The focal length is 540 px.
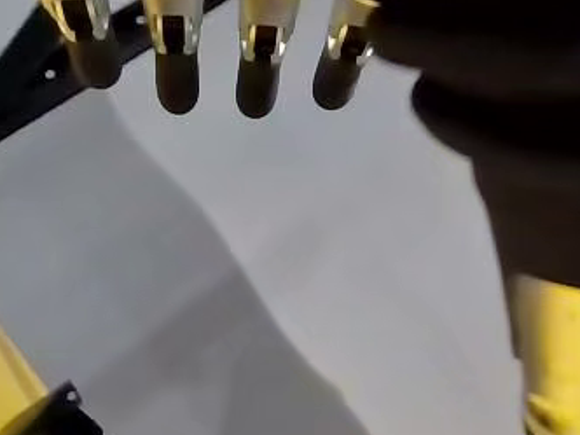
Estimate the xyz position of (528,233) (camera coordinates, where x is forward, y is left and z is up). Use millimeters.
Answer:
(73, -29, -2)

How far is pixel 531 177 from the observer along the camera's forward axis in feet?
0.22

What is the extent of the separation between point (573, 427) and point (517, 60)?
0.07m

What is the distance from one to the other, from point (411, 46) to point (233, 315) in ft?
2.39

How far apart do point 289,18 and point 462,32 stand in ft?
0.36

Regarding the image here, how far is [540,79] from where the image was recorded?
0.06 metres

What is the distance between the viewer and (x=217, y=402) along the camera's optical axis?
2.417 feet

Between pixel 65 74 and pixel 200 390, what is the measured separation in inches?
17.68

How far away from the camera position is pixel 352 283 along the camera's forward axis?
0.82 metres

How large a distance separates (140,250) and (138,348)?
0.14 metres

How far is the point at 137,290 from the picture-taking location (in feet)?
2.44

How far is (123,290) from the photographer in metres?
0.74

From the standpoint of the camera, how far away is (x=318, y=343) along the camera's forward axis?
791mm

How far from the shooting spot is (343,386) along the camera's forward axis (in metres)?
0.79

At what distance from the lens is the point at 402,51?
66 mm

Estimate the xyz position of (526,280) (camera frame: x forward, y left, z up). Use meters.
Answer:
(0.080, -0.032, -0.009)

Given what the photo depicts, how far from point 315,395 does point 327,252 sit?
0.21 m

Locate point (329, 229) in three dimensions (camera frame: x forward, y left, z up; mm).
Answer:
(832, -55, -19)
